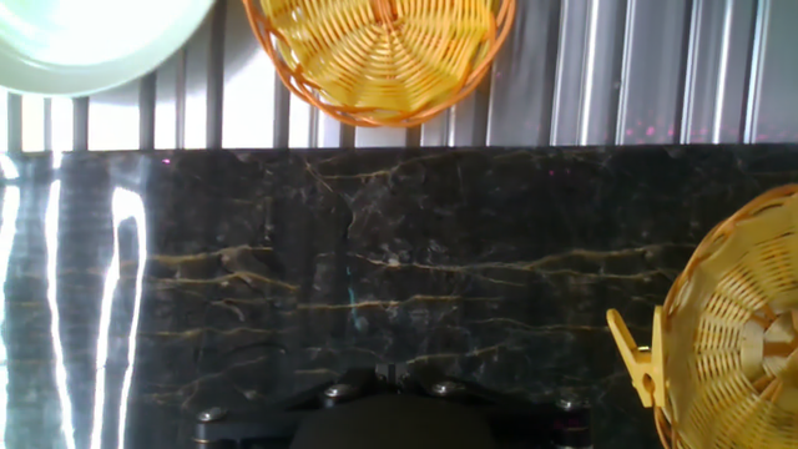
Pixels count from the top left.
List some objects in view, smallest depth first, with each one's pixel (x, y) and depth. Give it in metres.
- yellow plastic clip: [645, 366], 0.294 m
- yellow wicker basket: [362, 62], 0.321 m
- white bowl: [71, 48], 0.327 m
- yellow wicker basket: [720, 368], 0.337 m

